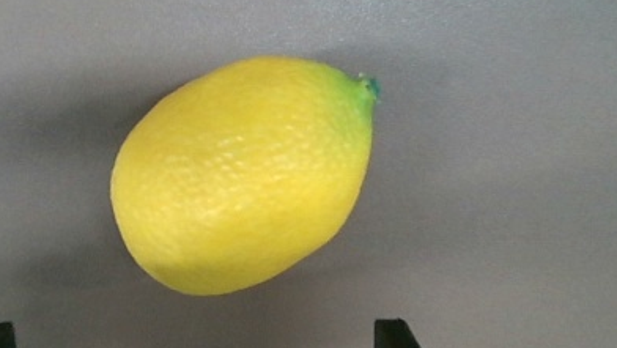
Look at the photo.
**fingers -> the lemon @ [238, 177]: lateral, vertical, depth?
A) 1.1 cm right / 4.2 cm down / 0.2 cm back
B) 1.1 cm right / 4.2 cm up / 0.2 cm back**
B)

